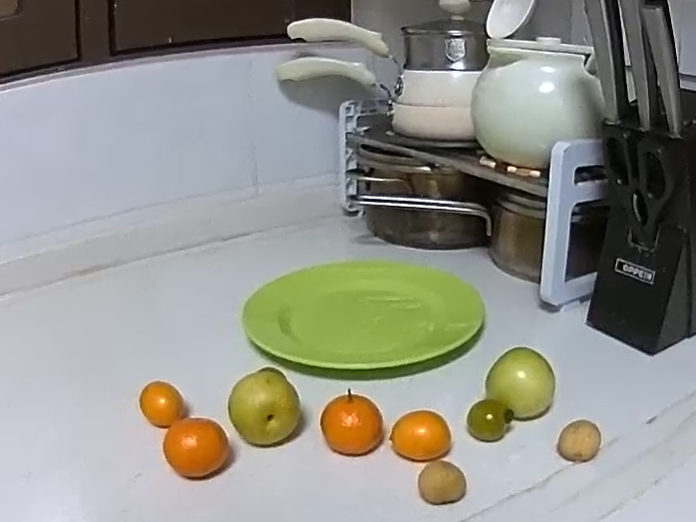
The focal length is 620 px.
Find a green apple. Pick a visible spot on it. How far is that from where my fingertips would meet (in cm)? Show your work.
Where the fingertips would meet: at (429, 515), depth ≈ 12.9 cm
Green apple: at (262, 405), depth ≈ 38.8 cm
Ahead = object depth - fingertip depth = 38.8 - 12.9 = 25.9 cm
Right of the fingertips ≈ -10.6 cm
Down from the fingertips ≈ 0.2 cm
Distance = sqrt(ahead^2 + right^2 + down^2) = sqrt(25.9^2 + (-10.6)^2 + 0.2^2) = 28.0 cm
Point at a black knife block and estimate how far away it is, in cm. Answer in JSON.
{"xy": [666, 287], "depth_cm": 50.3}
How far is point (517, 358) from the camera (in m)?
0.43
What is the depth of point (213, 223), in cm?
76.7
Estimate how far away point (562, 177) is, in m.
0.53
